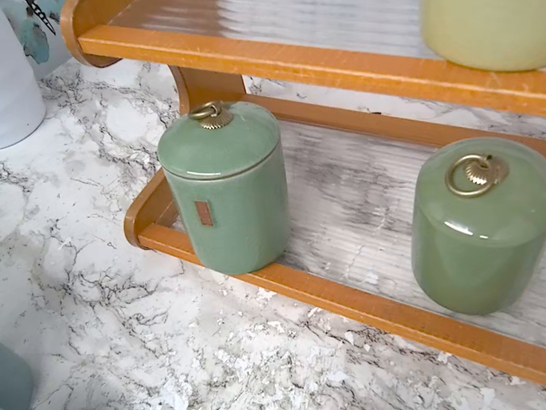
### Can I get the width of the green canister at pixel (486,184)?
0.069 m

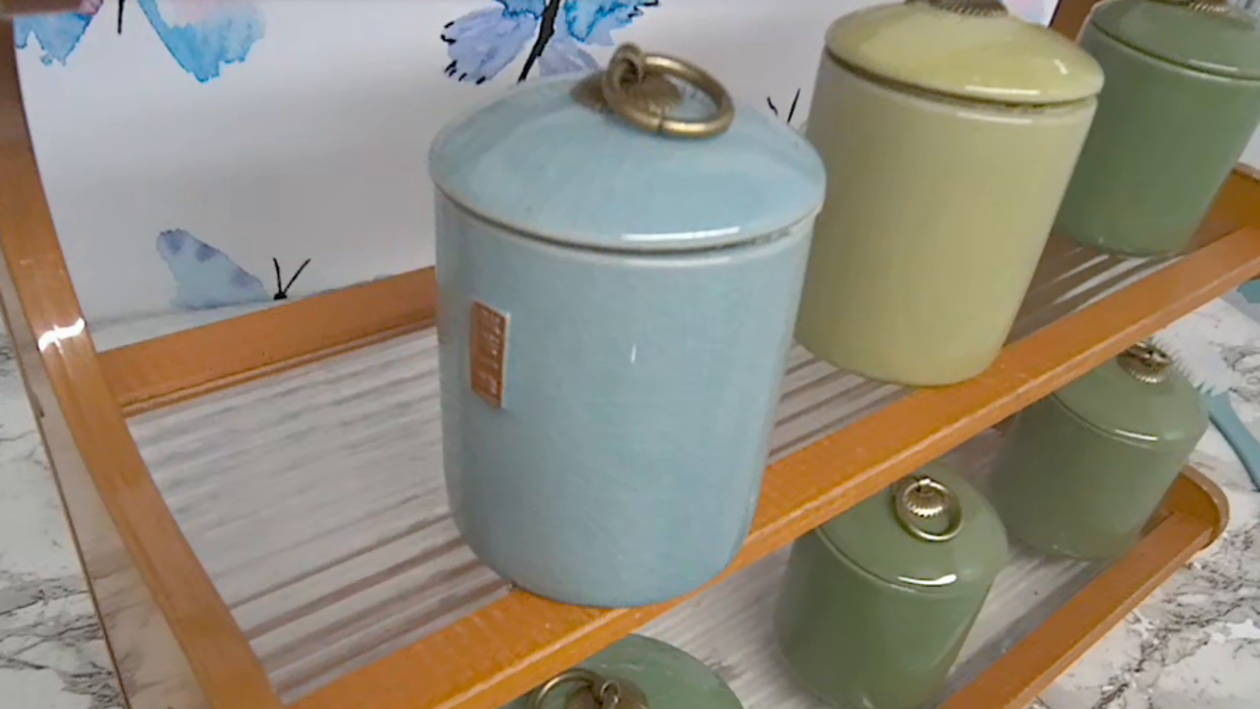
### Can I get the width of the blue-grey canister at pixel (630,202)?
0.070 m

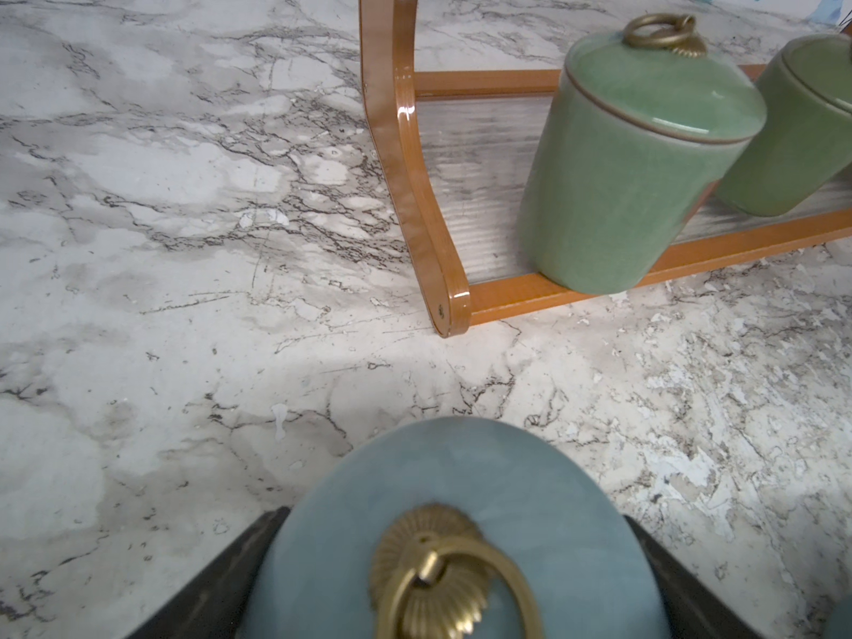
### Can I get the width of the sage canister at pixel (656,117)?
0.070 m

